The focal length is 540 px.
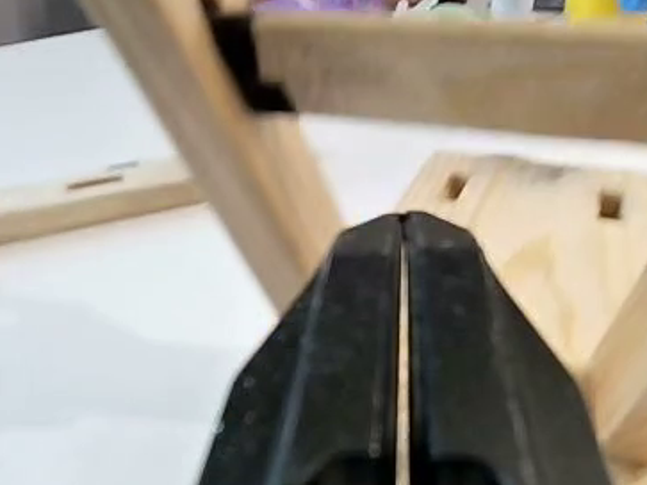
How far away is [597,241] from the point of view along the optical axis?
0.245 metres

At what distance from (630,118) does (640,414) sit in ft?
0.272

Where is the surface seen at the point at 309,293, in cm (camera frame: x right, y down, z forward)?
(-0.2, 0.7, 7.4)

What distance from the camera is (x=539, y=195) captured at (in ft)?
0.934

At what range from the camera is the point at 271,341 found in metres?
0.069

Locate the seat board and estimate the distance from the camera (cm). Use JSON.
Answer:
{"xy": [526, 202], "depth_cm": 28.1}

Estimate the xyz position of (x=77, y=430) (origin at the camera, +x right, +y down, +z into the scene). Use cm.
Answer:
(-8.2, 6.3, 19.9)

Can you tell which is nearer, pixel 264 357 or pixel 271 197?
pixel 264 357

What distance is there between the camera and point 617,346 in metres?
0.151

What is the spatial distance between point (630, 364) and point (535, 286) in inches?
3.30

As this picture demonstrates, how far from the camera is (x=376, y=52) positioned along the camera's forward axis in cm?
11.4

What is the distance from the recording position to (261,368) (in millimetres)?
66

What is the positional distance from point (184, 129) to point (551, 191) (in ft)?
0.727

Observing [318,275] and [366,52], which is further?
[366,52]

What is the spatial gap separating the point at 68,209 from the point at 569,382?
30.9 cm

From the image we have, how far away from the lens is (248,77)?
0.128 m

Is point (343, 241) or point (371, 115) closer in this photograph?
point (343, 241)

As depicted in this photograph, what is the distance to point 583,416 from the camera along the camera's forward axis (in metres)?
0.059
